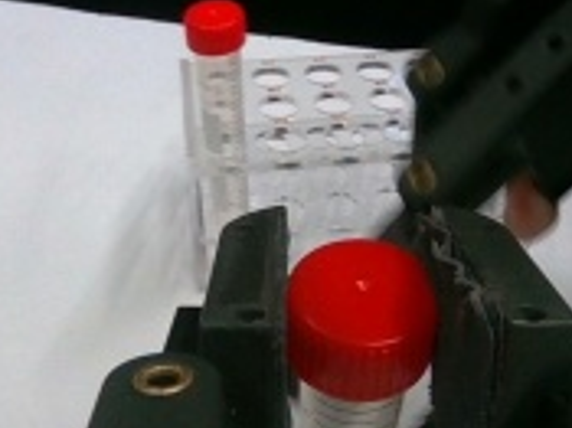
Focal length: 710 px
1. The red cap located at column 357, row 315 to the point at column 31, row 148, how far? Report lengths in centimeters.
Close to 35.2 centimeters.
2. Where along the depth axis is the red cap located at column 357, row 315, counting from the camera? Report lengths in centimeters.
Approximately 8.5 centimeters.
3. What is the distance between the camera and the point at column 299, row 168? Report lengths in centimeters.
About 29.2 centimeters.
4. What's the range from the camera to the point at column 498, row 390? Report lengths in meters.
It's about 0.073 meters away.
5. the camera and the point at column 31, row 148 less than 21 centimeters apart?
no
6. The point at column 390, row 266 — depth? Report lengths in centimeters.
Its depth is about 9.1 centimeters.
